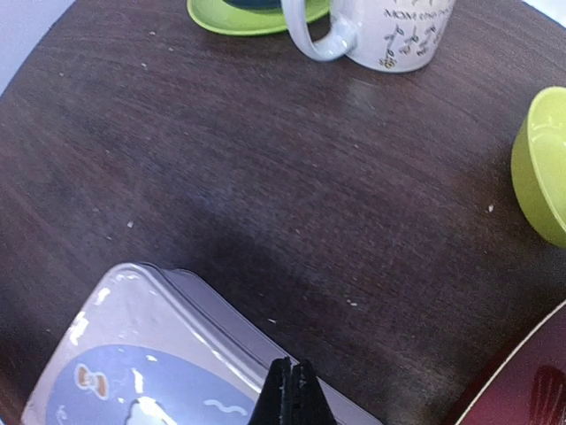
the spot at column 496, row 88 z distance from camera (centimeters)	19.3
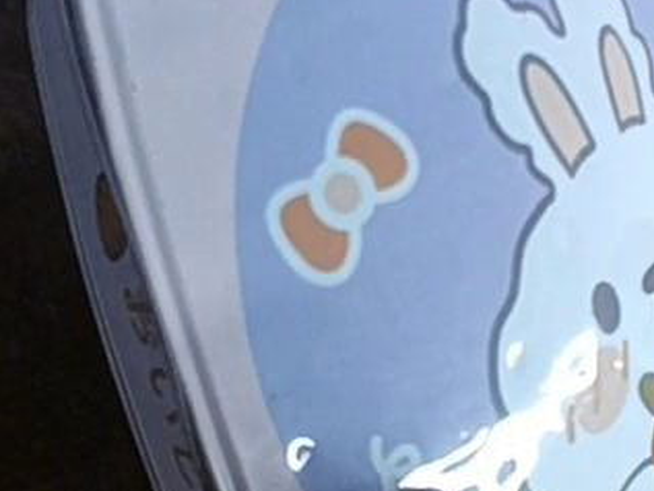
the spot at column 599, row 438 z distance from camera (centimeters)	11.3
